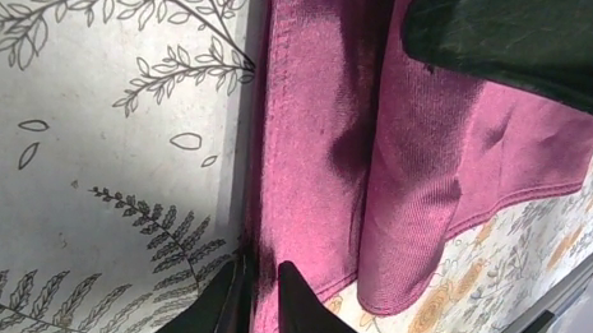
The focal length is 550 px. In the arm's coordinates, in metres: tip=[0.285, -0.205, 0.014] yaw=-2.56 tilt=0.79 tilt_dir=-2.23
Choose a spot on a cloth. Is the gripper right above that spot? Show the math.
Cloth: pixel (406, 166)
Going straight down, the gripper lands at: (258, 265)
Error right in the image ≈ 0.032 m
Error up in the image ≈ 0.028 m
Image right, in the arm's axes = (cos(yaw), sin(yaw)) = (cos(-2.56), sin(-2.56)) = (-0.836, -0.549)
Image up, in the arm's axes = (-sin(yaw), cos(yaw)) = (0.549, -0.836)
Move = error right * image right + error up * image up = 0.032 * (-0.836, -0.549) + 0.028 * (0.549, -0.836) = (-0.011, -0.041) m
New position = tip + move = (0.285, -0.205) + (-0.011, -0.041) = (0.274, -0.246) m
Distance to move = sqrt((-0.011)^2 + (-0.041)^2) = 0.042 m
Lined up (within 0.02 m)? 0.042 >= 0.02, so no
